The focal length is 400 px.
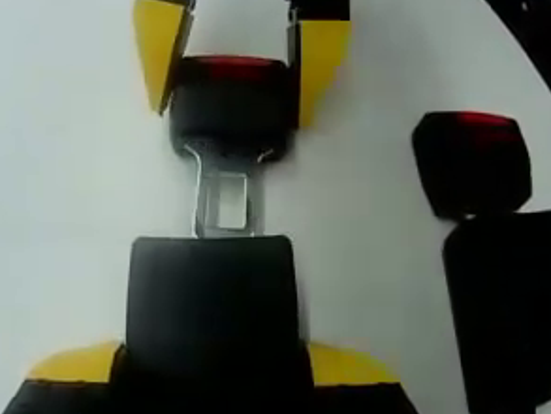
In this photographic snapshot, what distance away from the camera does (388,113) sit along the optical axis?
0.19 m

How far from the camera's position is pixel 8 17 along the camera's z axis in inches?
8.17

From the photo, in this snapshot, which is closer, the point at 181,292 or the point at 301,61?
the point at 181,292

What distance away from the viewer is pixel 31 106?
0.17 m

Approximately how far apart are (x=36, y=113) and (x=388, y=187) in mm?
173

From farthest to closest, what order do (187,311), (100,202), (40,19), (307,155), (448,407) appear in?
(40,19)
(307,155)
(100,202)
(448,407)
(187,311)

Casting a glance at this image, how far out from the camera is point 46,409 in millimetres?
68

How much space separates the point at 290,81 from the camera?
0.536ft

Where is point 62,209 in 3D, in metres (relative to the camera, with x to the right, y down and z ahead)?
(-0.087, 0.003, 0.148)

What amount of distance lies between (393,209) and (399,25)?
0.14 metres

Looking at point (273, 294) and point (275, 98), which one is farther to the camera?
point (275, 98)

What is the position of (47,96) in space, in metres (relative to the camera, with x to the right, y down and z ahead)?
(-0.117, -0.055, 0.176)

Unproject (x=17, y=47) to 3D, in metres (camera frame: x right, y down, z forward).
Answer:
(-0.157, -0.095, 0.193)

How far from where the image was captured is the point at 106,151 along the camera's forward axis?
6.45 inches

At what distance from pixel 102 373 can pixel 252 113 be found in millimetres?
112

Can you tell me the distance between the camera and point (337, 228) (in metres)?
0.16

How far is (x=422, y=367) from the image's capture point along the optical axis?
135 mm

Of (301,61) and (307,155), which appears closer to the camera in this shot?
(301,61)

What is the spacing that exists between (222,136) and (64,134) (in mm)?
78

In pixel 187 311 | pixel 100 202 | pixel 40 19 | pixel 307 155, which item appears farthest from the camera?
pixel 40 19

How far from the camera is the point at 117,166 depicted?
161 millimetres

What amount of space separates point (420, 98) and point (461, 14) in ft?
0.40
